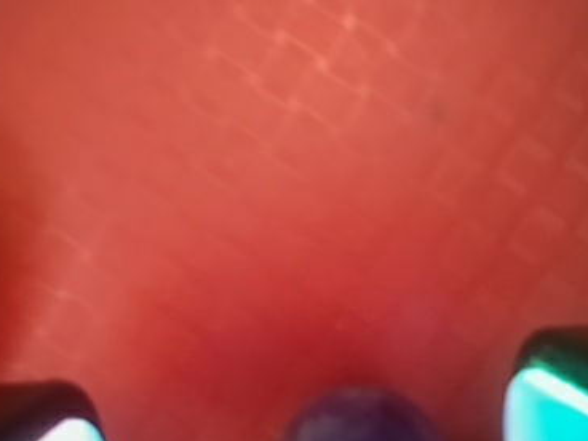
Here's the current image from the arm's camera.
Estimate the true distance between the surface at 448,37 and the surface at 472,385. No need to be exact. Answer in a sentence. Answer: From the surface at 448,37 to the surface at 472,385 it is 0.06 m.
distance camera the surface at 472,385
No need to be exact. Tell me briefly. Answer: The camera depth at the surface at 472,385 is 0.09 m.
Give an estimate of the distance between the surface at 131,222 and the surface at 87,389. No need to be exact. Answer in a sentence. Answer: The direct distance between the surface at 131,222 and the surface at 87,389 works out to 0.03 m.
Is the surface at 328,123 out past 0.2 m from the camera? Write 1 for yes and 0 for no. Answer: 0
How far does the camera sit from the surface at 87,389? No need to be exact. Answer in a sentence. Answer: The surface at 87,389 appears at a camera distance of 0.09 m.
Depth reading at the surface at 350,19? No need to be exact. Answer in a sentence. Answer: From the viewpoint of this photo, the surface at 350,19 is 0.09 m away.
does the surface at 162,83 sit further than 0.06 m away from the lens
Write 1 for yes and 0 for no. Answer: 1
